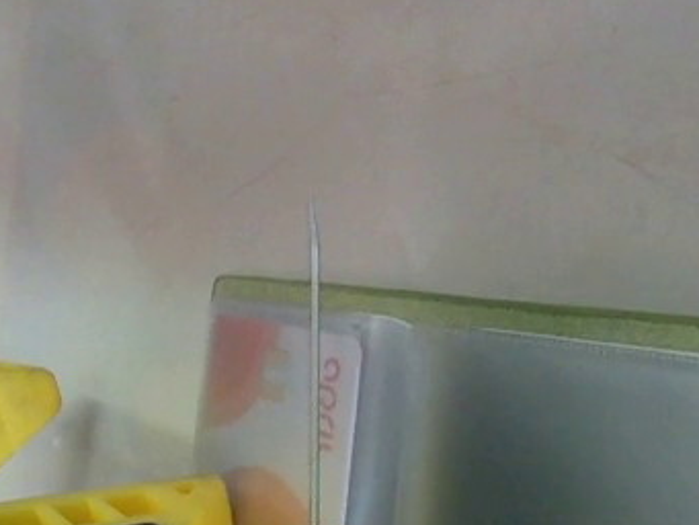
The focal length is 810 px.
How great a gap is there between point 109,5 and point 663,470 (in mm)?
237

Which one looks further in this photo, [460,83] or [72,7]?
[72,7]

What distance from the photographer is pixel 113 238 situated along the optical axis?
10.29 inches

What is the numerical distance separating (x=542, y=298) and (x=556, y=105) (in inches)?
1.33

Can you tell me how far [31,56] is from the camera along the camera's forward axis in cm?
33.0

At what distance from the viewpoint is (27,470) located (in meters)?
0.299

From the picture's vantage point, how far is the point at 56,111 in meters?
0.307

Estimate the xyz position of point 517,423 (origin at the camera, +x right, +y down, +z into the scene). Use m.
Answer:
(0.028, 0.027, 0.137)

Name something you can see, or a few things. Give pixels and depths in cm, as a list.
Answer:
- held card (316, 368): 16.1 cm

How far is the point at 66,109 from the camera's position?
298mm

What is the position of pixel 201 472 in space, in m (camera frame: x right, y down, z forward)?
(-0.036, 0.052, 0.195)

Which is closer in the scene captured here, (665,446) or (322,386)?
(665,446)

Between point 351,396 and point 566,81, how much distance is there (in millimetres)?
71

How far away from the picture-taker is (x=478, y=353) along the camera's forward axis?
0.476 feet

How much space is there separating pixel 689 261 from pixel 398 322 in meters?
0.056

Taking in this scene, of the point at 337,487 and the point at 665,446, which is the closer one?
the point at 665,446

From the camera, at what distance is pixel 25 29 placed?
0.338 meters

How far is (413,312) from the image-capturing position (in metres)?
0.158
